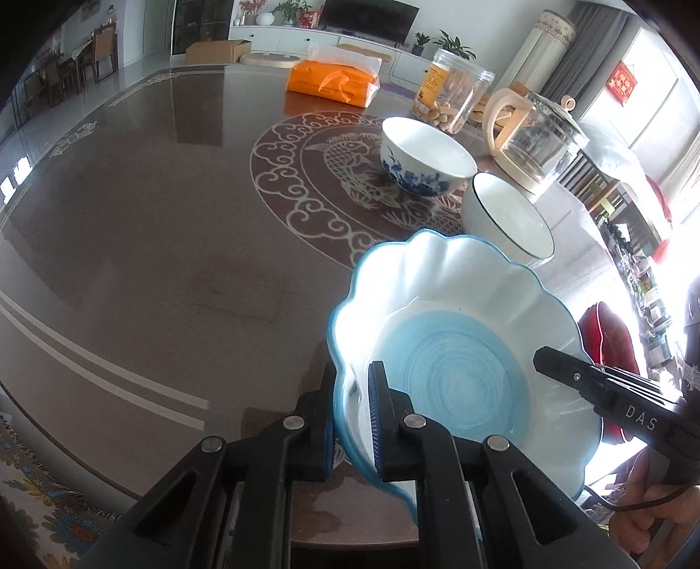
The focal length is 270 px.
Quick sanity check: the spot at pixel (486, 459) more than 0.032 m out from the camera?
Yes
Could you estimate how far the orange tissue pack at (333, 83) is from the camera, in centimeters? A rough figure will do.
33 cm, roughly.
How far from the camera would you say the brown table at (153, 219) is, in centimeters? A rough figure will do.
I'd estimate 18 cm.
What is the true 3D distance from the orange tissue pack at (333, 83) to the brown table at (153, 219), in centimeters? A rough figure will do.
Close to 35 cm.
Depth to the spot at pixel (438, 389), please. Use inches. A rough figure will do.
It's roughly 6 in from the lens.
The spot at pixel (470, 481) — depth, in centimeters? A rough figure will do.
Roughly 6 cm from the viewpoint.
